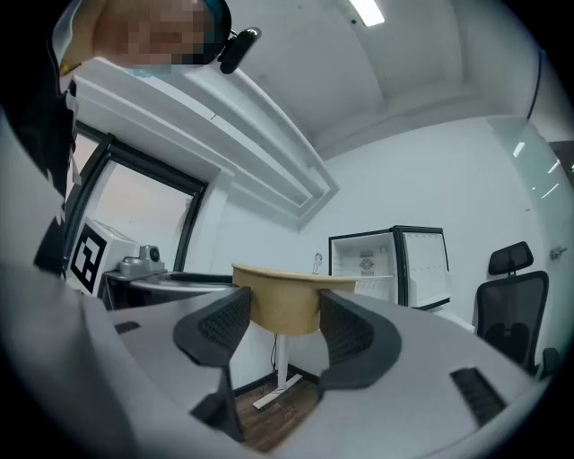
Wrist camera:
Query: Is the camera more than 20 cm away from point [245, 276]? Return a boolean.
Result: False
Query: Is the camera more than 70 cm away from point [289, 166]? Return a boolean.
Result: True
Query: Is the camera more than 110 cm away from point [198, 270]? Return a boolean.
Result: False
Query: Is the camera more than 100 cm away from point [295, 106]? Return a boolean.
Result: True
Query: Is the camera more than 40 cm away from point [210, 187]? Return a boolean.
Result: True
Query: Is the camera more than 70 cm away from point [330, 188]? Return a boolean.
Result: True
